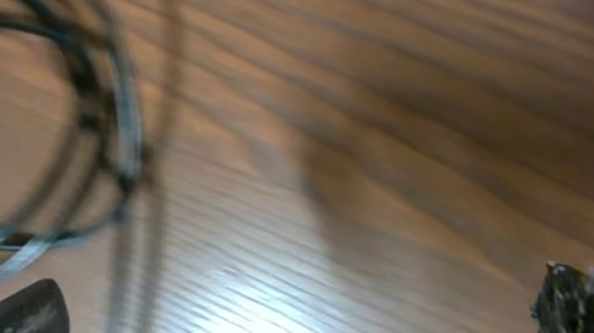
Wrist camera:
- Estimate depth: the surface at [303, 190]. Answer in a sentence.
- The z-distance from the camera to the surface at [303, 190] is 174 mm.
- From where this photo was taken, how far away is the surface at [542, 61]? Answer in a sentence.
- The surface at [542, 61] appears at a camera distance of 159 mm.
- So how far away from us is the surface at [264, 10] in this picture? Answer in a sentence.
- The camera is separated from the surface at [264, 10] by 181 mm.
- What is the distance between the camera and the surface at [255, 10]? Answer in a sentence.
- Measured from the camera, the surface at [255, 10] is 181 mm away.
